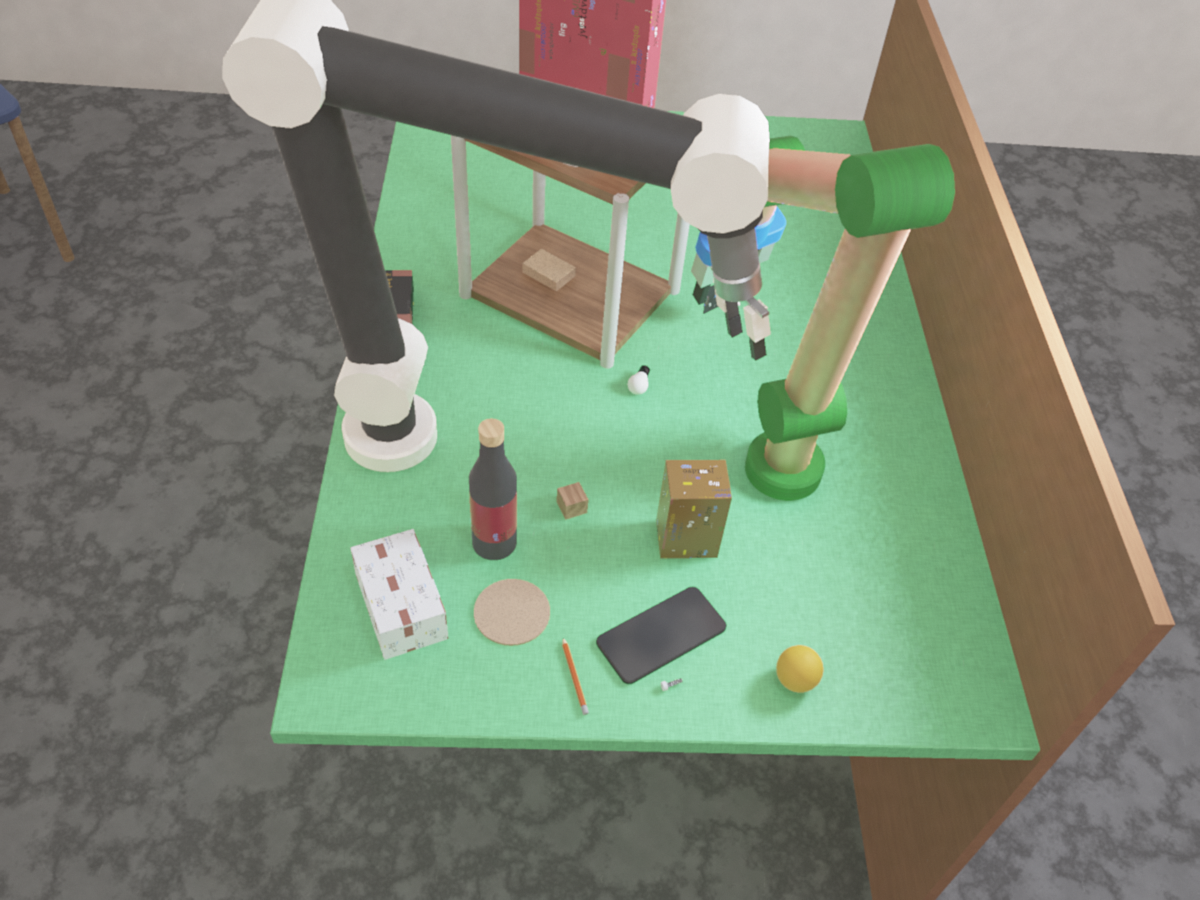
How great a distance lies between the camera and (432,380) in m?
1.652

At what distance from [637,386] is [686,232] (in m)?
0.269

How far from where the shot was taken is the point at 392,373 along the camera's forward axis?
1411 mm

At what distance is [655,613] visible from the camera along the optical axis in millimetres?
1400

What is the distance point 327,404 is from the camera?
2638 millimetres

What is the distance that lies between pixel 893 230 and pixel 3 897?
1809mm

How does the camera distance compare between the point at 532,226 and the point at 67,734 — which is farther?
the point at 67,734

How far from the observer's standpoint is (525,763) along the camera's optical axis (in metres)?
2.079

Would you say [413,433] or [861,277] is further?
[413,433]

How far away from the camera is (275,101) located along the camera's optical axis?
3.629 ft

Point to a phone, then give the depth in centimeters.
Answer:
(660, 634), 138.0 centimeters

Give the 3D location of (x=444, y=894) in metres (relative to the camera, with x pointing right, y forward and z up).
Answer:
(-0.272, 1.915, -0.777)

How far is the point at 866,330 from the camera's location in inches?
70.05

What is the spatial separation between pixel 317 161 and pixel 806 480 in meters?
0.769

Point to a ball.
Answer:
[799, 668]

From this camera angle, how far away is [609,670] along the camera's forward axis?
1.352 metres

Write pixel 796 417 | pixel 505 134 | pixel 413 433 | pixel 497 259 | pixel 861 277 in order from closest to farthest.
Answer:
pixel 505 134 < pixel 861 277 < pixel 796 417 < pixel 413 433 < pixel 497 259

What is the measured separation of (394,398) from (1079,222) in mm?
2590

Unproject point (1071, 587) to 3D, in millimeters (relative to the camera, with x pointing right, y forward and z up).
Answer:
(539, 1252, -157)
